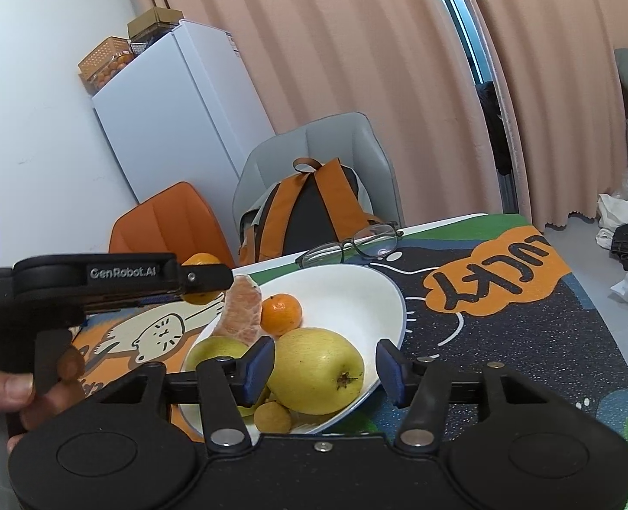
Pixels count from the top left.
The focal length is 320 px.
The depth at the point at (471, 395) is eight centimetres.
Seen from the camera, the point at (265, 97) lies at a depth of one hundred thirty-six centimetres.
From the point at (265, 97) to the point at (133, 38) it is sixty-eight centimetres.
When the point at (133, 38) and the point at (580, 373) are compared by distance to the camera, the closer is the point at (580, 373).
The distance between the camera and the point at (112, 30) comes out to one hundred nine centimetres.
